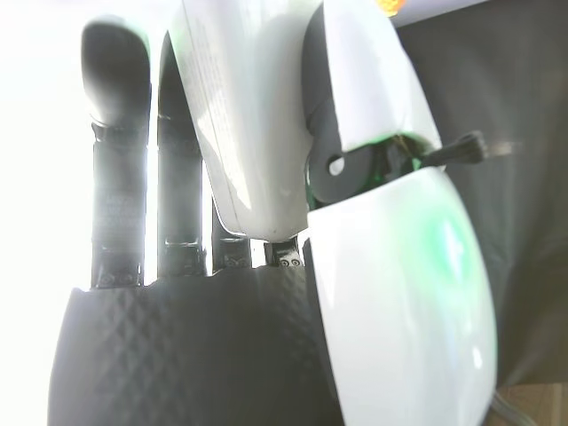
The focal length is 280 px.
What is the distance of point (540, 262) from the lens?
0.651 meters

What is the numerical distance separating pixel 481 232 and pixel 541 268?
0.163 m

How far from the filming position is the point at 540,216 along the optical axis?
617mm

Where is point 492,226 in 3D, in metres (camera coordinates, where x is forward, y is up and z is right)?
(0.665, -0.014, 0.498)

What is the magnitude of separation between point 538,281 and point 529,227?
6.01 inches

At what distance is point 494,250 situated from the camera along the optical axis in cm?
68.6

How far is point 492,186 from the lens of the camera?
63.5 centimetres

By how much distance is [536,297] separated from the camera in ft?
2.280

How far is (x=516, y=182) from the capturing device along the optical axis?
0.614 meters

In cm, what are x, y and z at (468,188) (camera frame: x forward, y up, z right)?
(65.1, 7.7, 42.8)

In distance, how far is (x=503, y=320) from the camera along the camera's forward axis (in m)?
0.781

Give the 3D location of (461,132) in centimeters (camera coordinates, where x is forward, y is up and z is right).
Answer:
(60.2, 19.4, 38.2)

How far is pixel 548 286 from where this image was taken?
26.20 inches

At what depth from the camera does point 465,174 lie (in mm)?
641
